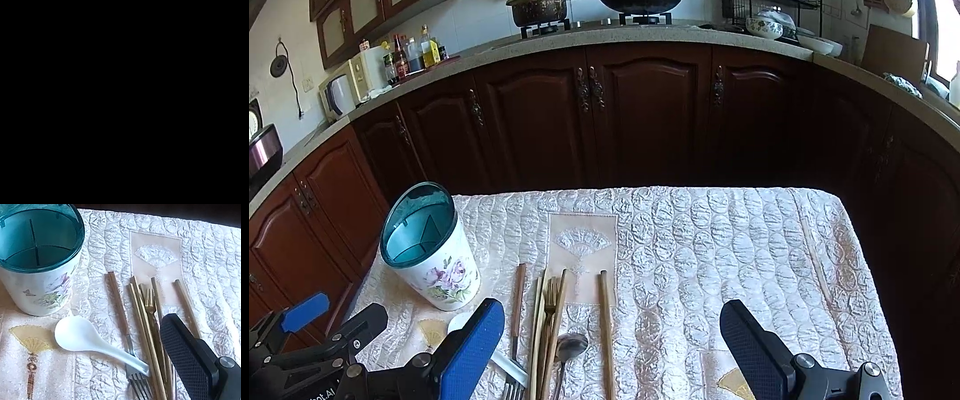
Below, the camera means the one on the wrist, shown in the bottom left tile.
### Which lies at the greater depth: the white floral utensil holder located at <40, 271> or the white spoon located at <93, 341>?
The white spoon

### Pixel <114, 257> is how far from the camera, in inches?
14.6 in

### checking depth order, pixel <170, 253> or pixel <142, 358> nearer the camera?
Pixel <142, 358>

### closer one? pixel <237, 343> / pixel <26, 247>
Pixel <26, 247>

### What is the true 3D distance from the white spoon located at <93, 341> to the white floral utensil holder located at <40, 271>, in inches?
5.0 in

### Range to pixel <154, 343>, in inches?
12.0 in

